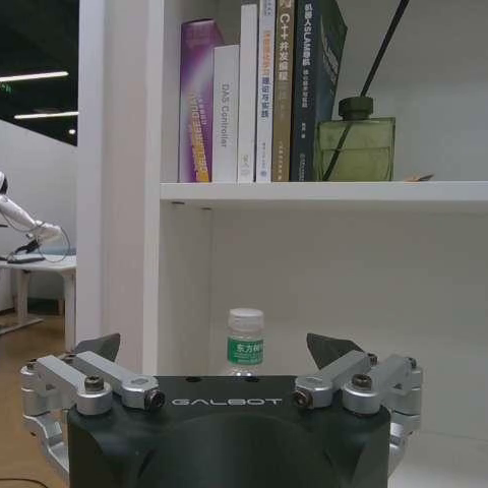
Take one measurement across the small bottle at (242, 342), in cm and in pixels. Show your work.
Actual span ≈ 4.1 cm
Opposite edges: (226, 341), (263, 344)
Span in the image = √((263 - 226)² + (344 - 341)²) = 37 px
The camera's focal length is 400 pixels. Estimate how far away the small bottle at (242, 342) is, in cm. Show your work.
Distance = focal length · actual span / span in the image = 400 · 4.1 / 37 = 44.3 cm
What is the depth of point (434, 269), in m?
0.570
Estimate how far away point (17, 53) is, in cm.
577.1
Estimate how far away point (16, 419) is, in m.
2.031
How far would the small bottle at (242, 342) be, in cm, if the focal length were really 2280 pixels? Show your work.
Distance = focal length · actual span / span in the image = 2280 · 4.1 / 37 = 252.6 cm
